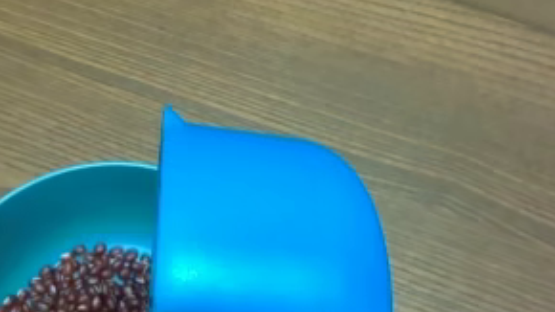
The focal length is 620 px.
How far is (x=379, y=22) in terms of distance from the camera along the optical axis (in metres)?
0.481

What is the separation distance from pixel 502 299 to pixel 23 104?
0.328 metres

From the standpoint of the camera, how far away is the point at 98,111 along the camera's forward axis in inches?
15.81

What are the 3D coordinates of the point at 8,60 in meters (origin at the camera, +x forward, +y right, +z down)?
(0.402, -0.185, -0.066)

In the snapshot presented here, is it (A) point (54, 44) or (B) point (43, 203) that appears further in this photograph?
(A) point (54, 44)

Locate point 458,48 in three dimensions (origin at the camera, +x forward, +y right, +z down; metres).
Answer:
(0.485, 0.129, -0.079)

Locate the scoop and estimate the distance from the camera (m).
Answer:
[268,286], 0.104 m

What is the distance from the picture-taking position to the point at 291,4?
1.542 feet

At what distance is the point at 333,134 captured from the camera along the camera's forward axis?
433 millimetres

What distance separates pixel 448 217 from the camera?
16.77 inches

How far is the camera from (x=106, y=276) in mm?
313

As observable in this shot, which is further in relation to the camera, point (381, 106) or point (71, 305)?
point (381, 106)

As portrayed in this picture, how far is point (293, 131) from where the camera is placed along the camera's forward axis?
0.427 metres

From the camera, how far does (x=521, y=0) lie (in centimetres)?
49.4

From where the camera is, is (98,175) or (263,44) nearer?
(98,175)

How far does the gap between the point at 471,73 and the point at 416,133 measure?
0.228 feet

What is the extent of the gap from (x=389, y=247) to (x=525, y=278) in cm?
8.6

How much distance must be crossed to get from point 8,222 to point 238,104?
0.192 meters
